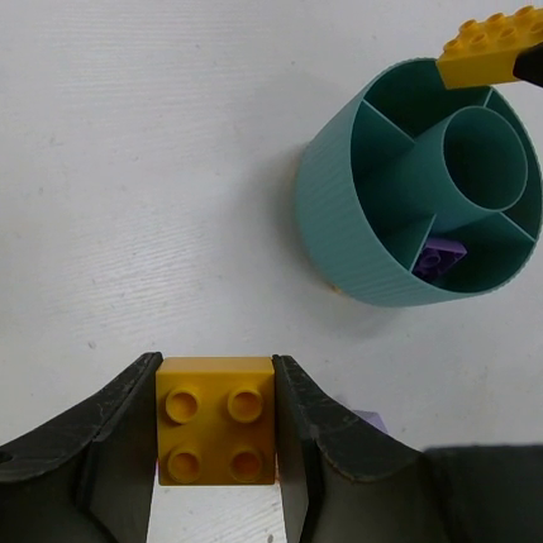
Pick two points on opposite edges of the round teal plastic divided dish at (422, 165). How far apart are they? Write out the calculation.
Actual size ≈ 14.2 cm
Edge pixels: (387, 70), (445, 300)
Apparent size = √((445 − 387)² + (300 − 70)²) = 237 px
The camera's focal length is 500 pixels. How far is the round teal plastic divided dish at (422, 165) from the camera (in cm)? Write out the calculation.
Depth = focal length × actual size / apparent size = 500 × 14.2 / 237 = 30.0 cm
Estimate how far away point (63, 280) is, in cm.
30.5
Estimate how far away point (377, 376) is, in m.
0.37
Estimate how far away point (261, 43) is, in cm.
37.2
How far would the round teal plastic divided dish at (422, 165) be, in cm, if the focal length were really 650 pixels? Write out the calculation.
Depth = focal length × actual size / apparent size = 650 × 14.2 / 237 = 38.9 cm
